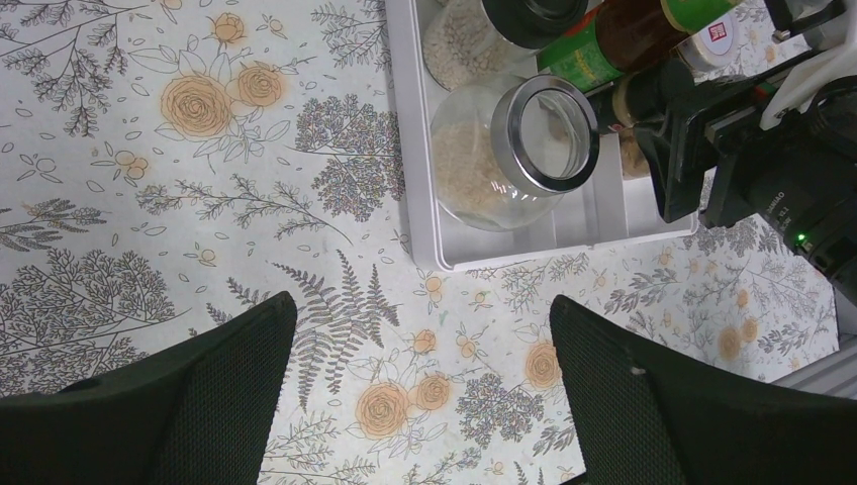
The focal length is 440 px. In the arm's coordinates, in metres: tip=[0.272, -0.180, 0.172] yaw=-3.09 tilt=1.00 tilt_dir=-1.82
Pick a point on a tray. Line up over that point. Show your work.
Tray: at (605, 216)
Where the gripper would land: (324, 286)
Error right in the image ≈ 0.245 m
Error up in the image ≈ 0.061 m
Image right, in the arm's axes = (cos(yaw), sin(yaw)) = (cos(-3.09), sin(-3.09)) = (-0.999, -0.052)
Image up, in the arm's axes = (-sin(yaw), cos(yaw)) = (0.052, -0.999)
Move = error right × image right + error up × image up = 0.245 × (-0.999, -0.052) + 0.061 × (0.052, -0.999) = (-0.242, -0.074) m
Goal = tip + move = (0.272, -0.180) + (-0.242, -0.074) = (0.030, -0.254) m
Distance to move = √((-0.242)² + (-0.074)²) = 0.253 m
Lined up before the move (within 0.02 m)? 0.253 ≥ 0.02, so no
